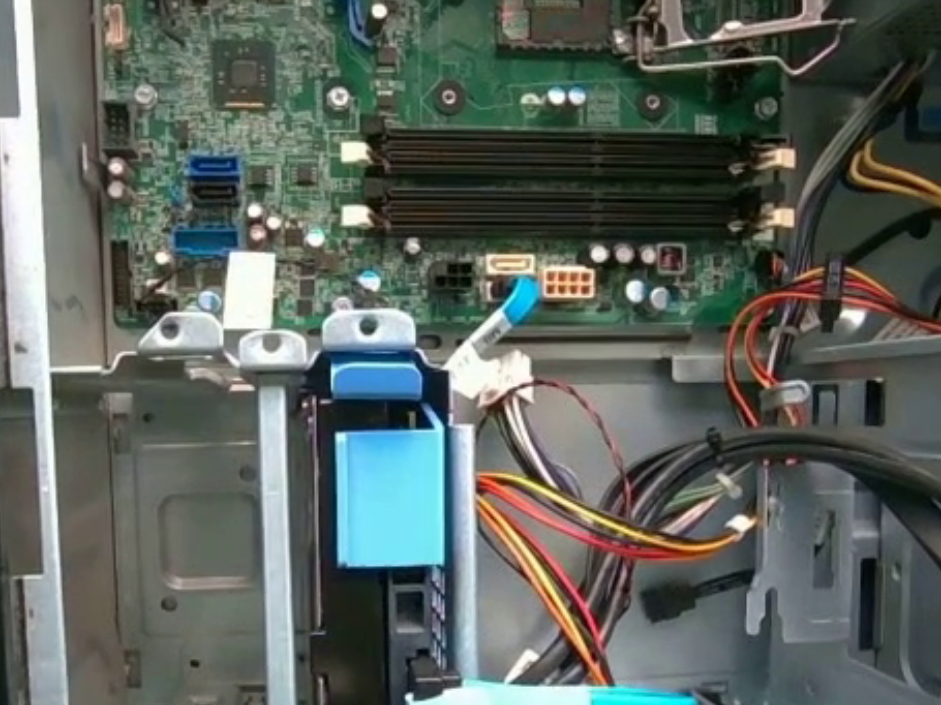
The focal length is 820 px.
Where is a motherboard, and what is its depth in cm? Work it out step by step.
Pixel: (429, 135)
Edge pixels: (102, 147), (780, 147)
Apparent size = 780 - 102 = 678 px
Real size ~ 23.3 cm
Depth = focal length * real size / apparent size = 820 * 23.3 / 678 = 28.2 cm
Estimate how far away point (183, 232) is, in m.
0.278
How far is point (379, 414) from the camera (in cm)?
15.6
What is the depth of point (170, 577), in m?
0.304
